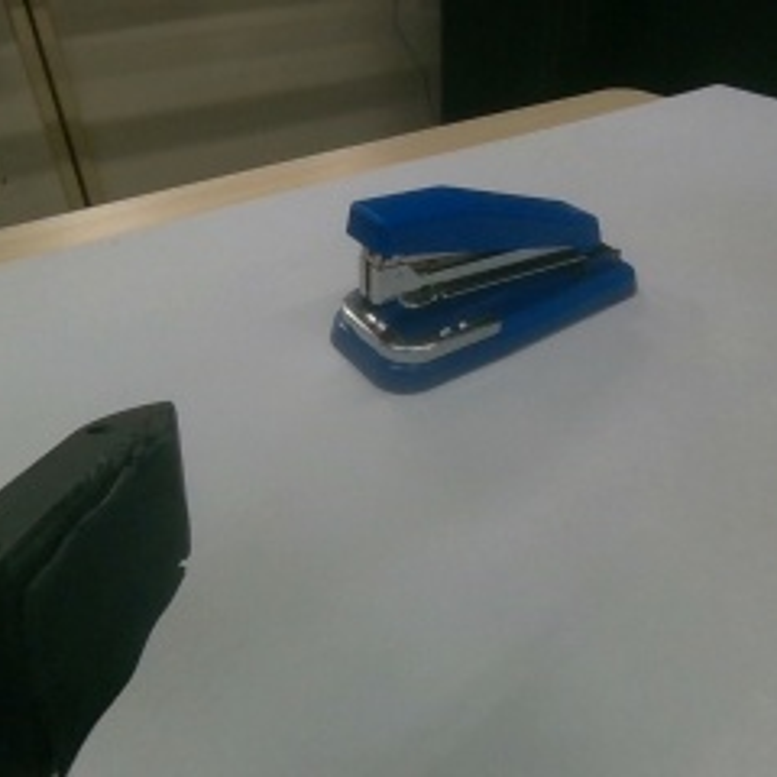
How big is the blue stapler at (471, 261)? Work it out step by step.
Actual span ≈ 11.4 cm
Endpoints: (334, 319), (588, 213)
Apparent span = √((588 − 334)² + (319 − 213)²) = 275 px
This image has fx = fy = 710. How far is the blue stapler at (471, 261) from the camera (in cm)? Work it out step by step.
Distance = focal length × actual span / apparent span = 710 × 11.4 / 275 = 29.4 cm
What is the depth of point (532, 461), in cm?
23.1
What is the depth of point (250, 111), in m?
1.491
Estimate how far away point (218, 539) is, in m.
0.206
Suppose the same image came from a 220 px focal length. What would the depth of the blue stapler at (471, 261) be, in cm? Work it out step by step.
Distance = focal length × actual span / apparent span = 220 × 11.4 / 275 = 9.1 cm
